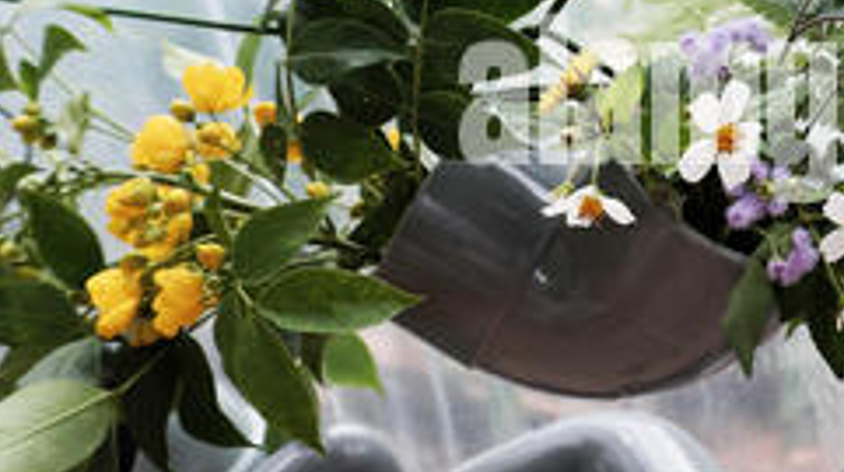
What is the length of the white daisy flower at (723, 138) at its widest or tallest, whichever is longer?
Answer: 0.035 m
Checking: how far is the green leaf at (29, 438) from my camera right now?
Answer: 0.687 m
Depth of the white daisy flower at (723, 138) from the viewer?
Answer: 0.654 m
